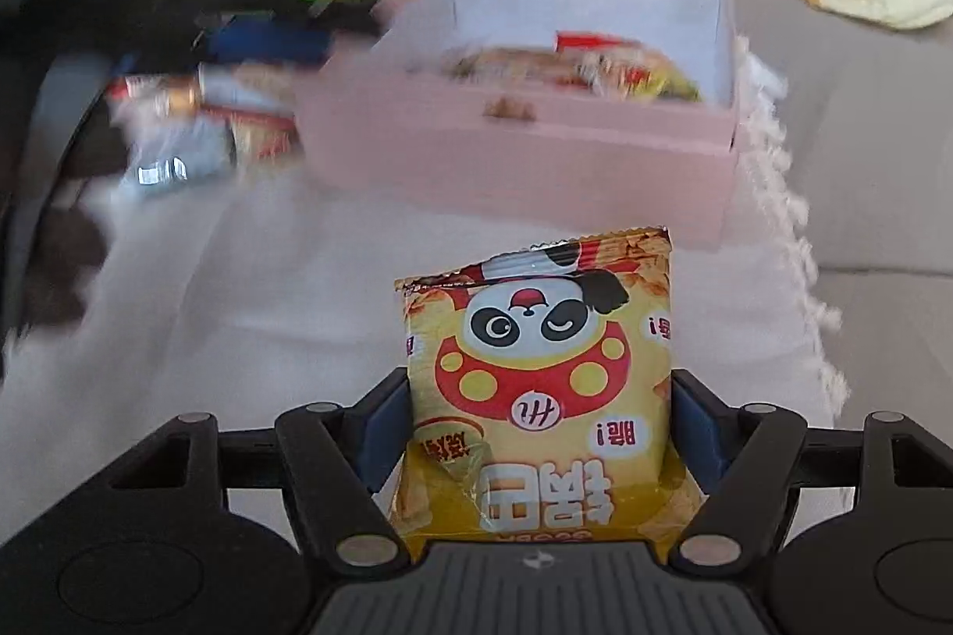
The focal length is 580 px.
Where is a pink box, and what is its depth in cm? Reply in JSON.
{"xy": [580, 161], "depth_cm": 23.9}
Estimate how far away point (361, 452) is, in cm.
9.5
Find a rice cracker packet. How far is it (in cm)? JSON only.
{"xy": [537, 354], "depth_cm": 12.0}
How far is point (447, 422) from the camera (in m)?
0.116
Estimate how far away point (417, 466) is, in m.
0.114
